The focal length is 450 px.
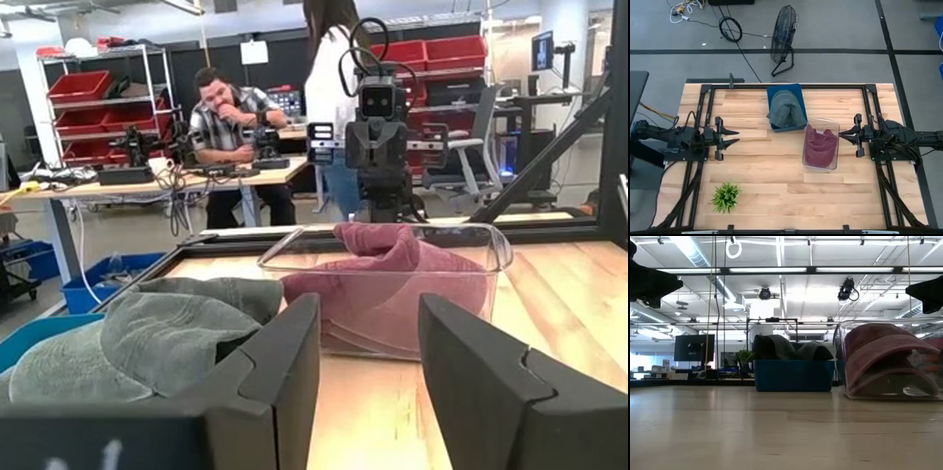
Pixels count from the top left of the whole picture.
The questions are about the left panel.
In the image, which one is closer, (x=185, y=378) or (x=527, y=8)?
(x=185, y=378)

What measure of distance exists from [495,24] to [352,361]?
448.9cm

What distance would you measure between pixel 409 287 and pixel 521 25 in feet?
14.787

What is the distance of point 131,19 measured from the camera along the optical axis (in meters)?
4.882

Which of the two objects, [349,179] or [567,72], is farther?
[567,72]

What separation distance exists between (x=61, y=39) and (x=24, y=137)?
114.3 cm

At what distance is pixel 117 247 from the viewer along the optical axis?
3.641 metres

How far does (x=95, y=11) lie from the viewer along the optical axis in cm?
492.6

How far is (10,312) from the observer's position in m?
3.272

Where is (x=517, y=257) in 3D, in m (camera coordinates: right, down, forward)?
(0.322, 0.035, 0.699)

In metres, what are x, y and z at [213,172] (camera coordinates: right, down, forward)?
(-0.553, -0.344, 2.505)

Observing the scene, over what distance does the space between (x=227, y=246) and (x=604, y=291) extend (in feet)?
2.030

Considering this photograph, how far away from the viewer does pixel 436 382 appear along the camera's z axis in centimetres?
9.0

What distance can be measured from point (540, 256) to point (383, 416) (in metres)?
0.453

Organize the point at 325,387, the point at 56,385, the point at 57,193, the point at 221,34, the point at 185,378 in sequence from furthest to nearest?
1. the point at 221,34
2. the point at 57,193
3. the point at 325,387
4. the point at 56,385
5. the point at 185,378

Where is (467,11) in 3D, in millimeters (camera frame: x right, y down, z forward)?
(1455, -2117, 4200)

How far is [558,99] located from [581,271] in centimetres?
340.2

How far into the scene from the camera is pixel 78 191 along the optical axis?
242.8 cm

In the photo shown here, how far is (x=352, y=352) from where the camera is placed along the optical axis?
471mm

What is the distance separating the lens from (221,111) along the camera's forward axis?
8.735ft

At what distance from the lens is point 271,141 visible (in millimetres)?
2852

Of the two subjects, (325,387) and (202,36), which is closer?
(325,387)

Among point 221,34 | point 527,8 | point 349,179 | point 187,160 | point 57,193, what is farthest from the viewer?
point 221,34
